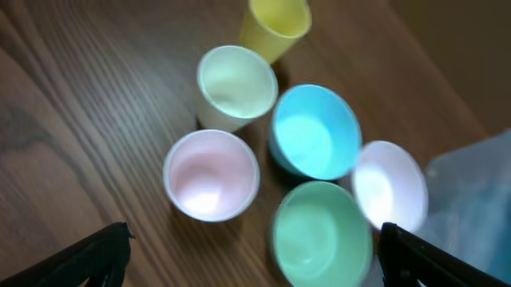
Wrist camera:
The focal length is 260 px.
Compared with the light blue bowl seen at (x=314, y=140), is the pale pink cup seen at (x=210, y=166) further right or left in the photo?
left
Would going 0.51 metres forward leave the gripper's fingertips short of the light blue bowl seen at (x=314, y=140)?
no
